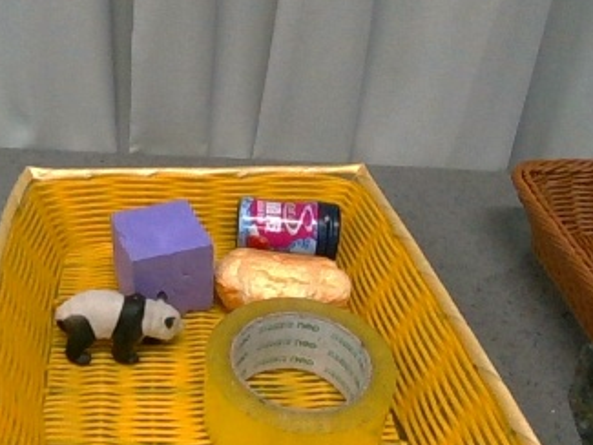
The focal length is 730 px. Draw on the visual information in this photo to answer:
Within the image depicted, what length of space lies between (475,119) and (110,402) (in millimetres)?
478

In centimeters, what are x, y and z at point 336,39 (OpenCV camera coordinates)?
(3.5, -16.8, 68.1)

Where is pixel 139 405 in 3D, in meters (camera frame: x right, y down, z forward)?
(-0.098, 0.114, 0.442)

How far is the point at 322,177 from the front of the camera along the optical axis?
0.609 m

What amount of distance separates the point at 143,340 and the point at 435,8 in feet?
1.342

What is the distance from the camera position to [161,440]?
422mm

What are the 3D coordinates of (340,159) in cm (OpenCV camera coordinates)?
(4.3, -6.4, 76.3)

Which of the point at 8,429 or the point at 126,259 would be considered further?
the point at 126,259

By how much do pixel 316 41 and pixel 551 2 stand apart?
8.86 inches

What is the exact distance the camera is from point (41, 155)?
0.701m

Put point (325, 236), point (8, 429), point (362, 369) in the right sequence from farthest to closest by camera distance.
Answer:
point (325, 236)
point (362, 369)
point (8, 429)

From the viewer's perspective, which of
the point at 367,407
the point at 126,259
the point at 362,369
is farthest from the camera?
the point at 126,259

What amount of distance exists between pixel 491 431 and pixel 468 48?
0.416 meters

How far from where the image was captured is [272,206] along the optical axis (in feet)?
1.847

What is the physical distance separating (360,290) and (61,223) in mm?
238

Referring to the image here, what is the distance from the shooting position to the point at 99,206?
570mm

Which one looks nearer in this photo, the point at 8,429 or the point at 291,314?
the point at 8,429

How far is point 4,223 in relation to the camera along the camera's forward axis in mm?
484

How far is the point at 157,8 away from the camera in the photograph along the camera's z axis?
0.630 meters

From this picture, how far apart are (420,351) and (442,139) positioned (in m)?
0.344

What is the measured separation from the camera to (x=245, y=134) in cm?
74.0

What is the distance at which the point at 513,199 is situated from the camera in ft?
2.432

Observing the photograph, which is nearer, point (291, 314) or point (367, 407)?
point (367, 407)
